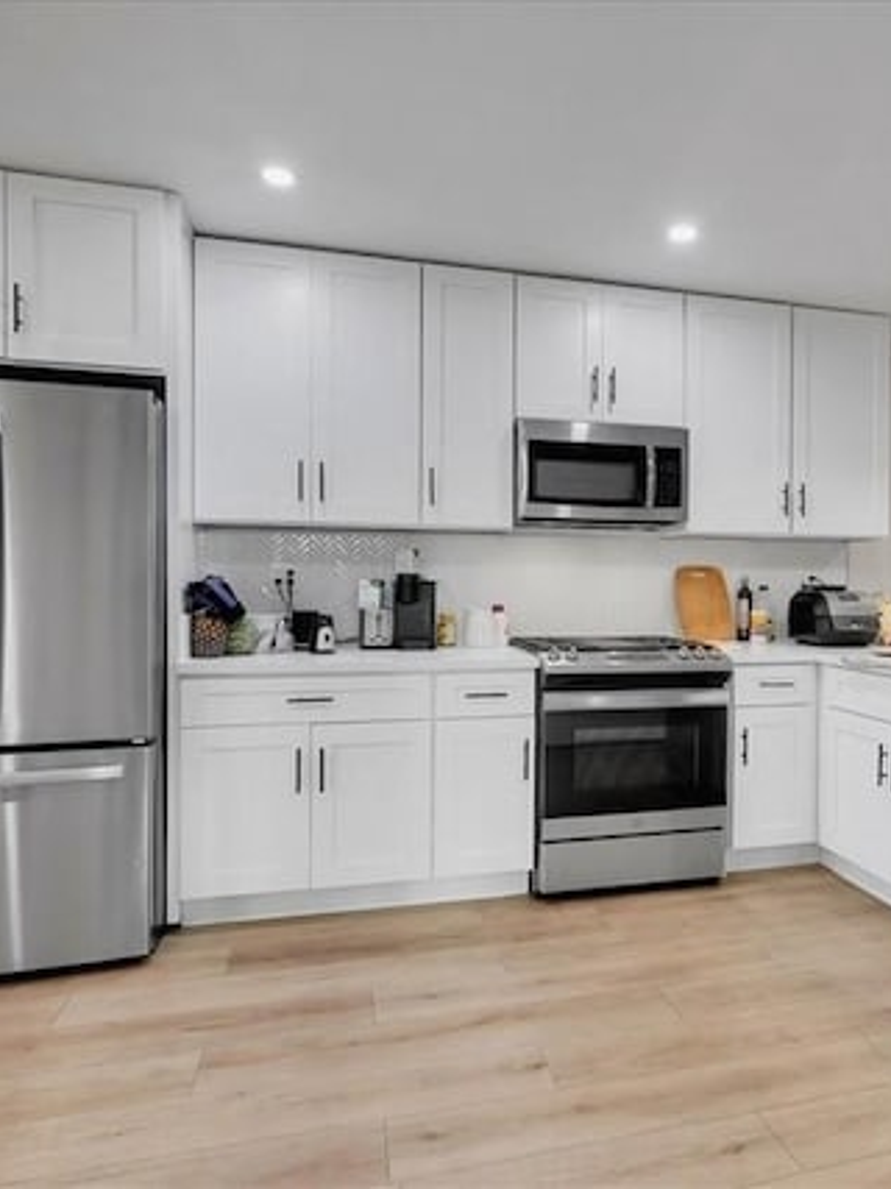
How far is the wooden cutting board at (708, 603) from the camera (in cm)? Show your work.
Endpoints: (705, 564), (705, 643)
Physical size ≈ 38.4 cm
Size in pixels = 643 - 564 = 79 px
Focal length ≈ 830 px
Depth = focal length × physical size / size in pixels = 830 × 38.4 / 79 = 403.4 cm
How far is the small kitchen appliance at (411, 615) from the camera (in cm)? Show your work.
Endpoints: (414, 573), (414, 649)
Physical size ≈ 31.8 cm
Size in pixels = 649 - 573 = 76 px
Depth = focal length × physical size / size in pixels = 830 × 31.8 / 76 = 347.3 cm
